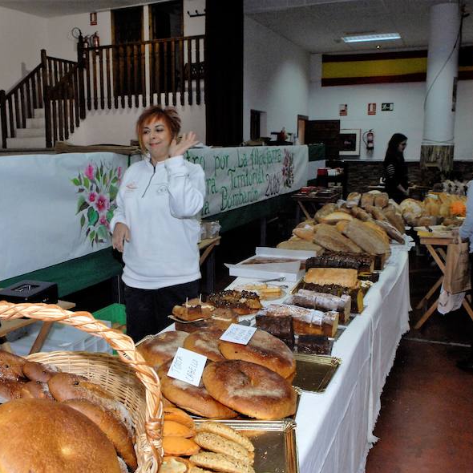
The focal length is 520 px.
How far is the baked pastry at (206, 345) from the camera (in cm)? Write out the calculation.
Opposite edges: (184, 339), (225, 358)
Actual size: about 14.0 cm
Size in the image = sqrt((225 - 184)^2 + (358 - 339)^2) = 45 px
Distance = focal length * actual size / size in the image = 520 * 14.0 / 45 = 161.8 cm
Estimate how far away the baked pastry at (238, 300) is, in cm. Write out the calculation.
Opposite edges: (206, 300), (261, 303)
Actual size: about 23.6 cm
Size in the image = sqrt((261 - 206)^2 + (303 - 300)^2) = 55 px
Distance = focal length * actual size / size in the image = 520 * 23.6 / 55 = 223.1 cm
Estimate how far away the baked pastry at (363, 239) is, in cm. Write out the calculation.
Opposite edges: (346, 223), (388, 254)
Actual size: about 33.4 cm
Size in the image = sqrt((388 - 346)^2 + (254 - 223)^2) = 52 px
Distance = focal length * actual size / size in the image = 520 * 33.4 / 52 = 334.0 cm
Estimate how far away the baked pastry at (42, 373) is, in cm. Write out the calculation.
Opposite edges: (25, 362), (57, 373)
Actual size: about 8.1 cm
Size in the image = sqrt((57 - 25)^2 + (373 - 362)^2) = 34 px
Distance = focal length * actual size / size in the image = 520 * 8.1 / 34 = 123.9 cm
